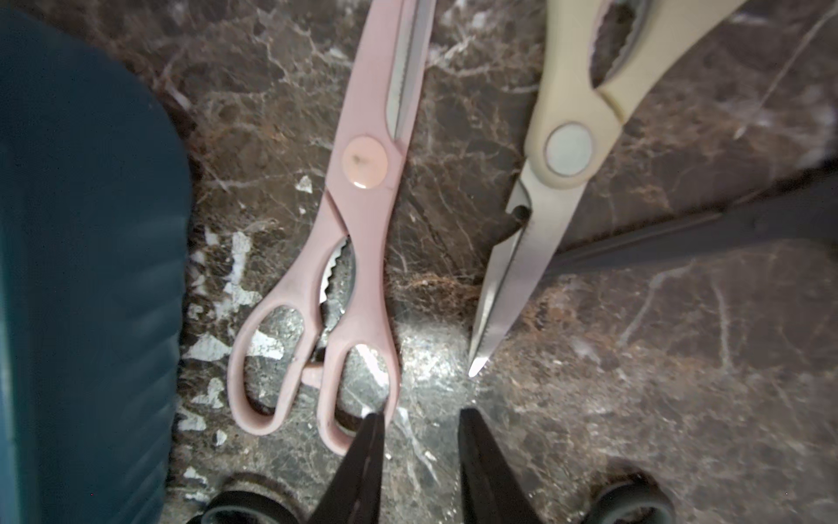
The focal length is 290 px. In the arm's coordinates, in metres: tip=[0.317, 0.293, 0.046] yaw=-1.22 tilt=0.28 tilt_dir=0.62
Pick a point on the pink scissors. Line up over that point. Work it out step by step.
Pink scissors: at (388, 70)
Where the gripper would land: (423, 368)
Gap right in the picture ≈ -0.013 m
Gap up in the picture ≈ 0.108 m
Picture right, in the arm's axes = (cos(yaw), sin(yaw)) = (cos(-1.22), sin(-1.22)) = (0.344, -0.939)
Picture up, in the arm's axes = (-sin(yaw), cos(yaw)) = (0.939, 0.344)
Move = gap right × picture right + gap up × picture up = -0.013 × (0.344, -0.939) + 0.108 × (0.939, 0.344) = (0.097, 0.049) m
Target = tip + move = (0.317, 0.293) + (0.097, 0.049) = (0.414, 0.342) m
Length of the move = √(0.097² + 0.049²) = 0.109 m
Already lined up (within 0.02 m)? 0.109 ≥ 0.02, so no
